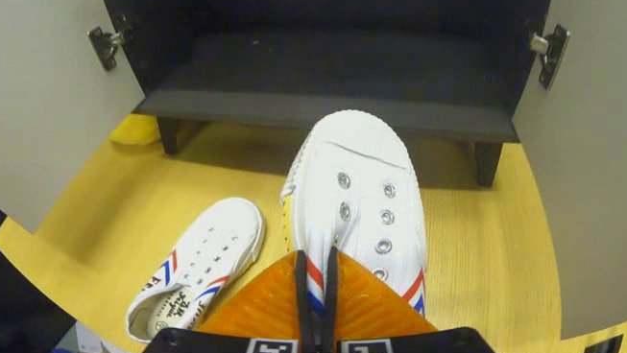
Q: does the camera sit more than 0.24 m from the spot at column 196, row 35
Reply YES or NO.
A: YES
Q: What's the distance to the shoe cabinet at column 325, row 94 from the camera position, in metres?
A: 0.334 m
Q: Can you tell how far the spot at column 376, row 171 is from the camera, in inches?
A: 6.7 in
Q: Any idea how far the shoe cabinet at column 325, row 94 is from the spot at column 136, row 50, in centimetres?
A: 25.9 cm
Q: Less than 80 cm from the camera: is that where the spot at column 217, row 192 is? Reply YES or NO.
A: YES
